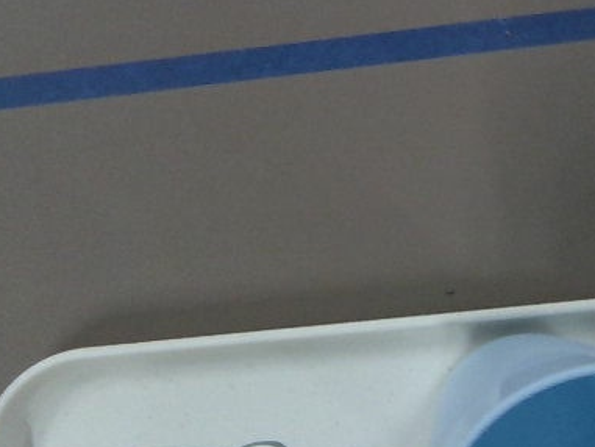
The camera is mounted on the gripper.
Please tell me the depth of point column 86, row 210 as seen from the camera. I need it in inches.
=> 9 inches from the camera.
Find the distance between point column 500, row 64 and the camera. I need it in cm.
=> Point column 500, row 64 sits about 22 centimetres away.
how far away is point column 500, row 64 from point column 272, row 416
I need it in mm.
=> roughly 128 millimetres
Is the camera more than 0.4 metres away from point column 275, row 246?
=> no
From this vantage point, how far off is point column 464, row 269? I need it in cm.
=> Approximately 22 centimetres.
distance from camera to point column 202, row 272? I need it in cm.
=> It's about 23 centimetres away.
